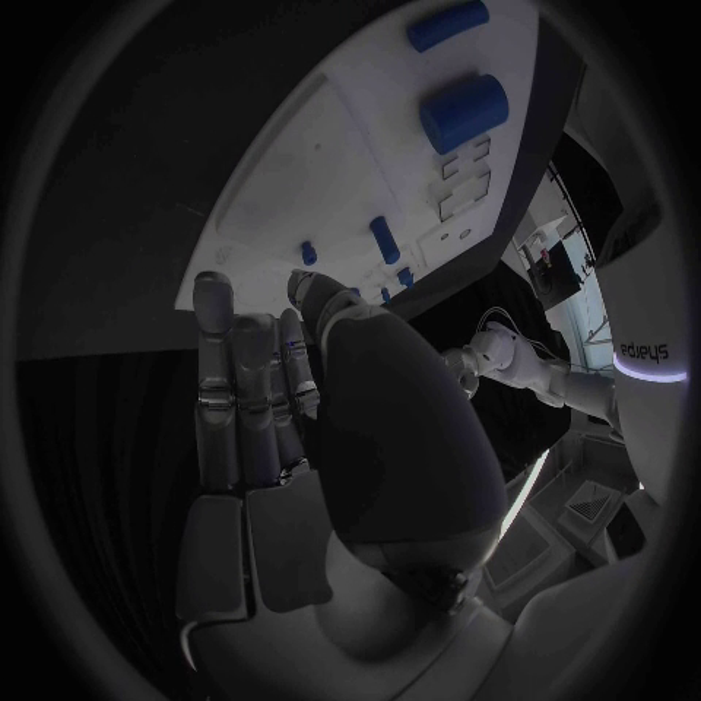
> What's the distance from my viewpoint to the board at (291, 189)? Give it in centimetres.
10.7
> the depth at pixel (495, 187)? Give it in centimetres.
17.5
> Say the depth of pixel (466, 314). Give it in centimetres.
114.4
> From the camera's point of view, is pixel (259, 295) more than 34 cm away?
no
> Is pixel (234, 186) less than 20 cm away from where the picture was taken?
yes
